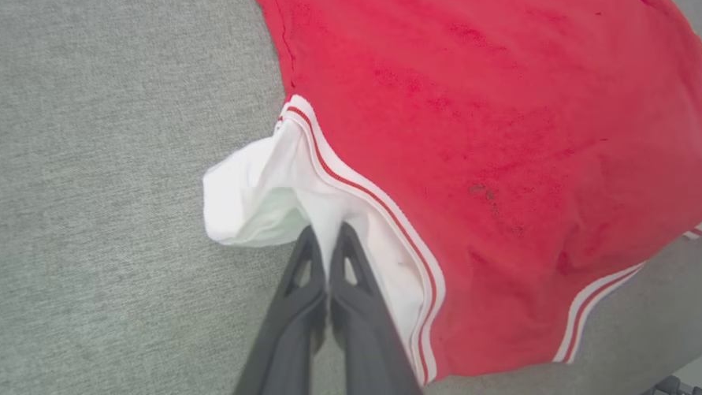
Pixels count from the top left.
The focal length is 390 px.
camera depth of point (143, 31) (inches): 8.3
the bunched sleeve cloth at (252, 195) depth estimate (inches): 6.2
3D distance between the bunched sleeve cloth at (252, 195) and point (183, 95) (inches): 3.3
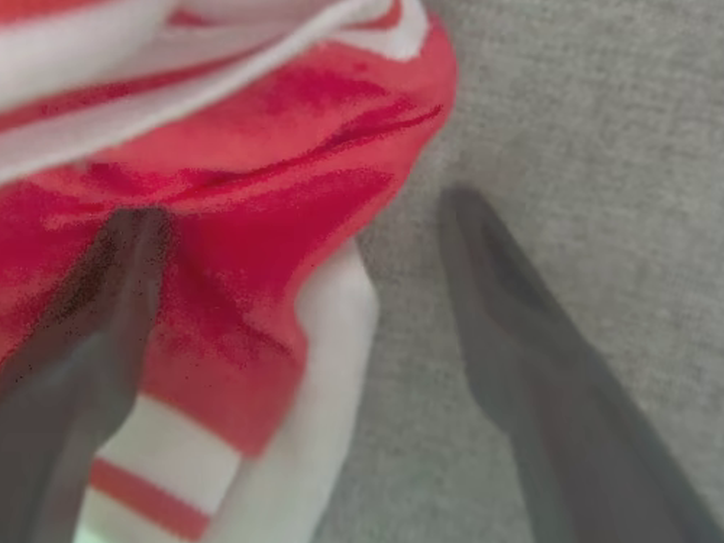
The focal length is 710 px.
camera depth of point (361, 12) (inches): 2.8
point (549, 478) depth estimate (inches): 2.9
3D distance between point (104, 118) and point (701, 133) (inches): 2.8
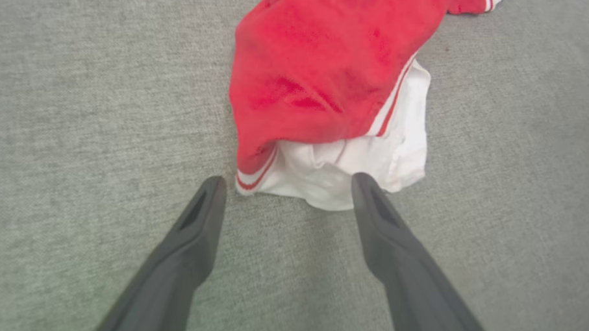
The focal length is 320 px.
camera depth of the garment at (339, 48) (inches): 4.6
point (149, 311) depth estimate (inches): 2.5
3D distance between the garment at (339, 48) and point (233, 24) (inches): 2.9
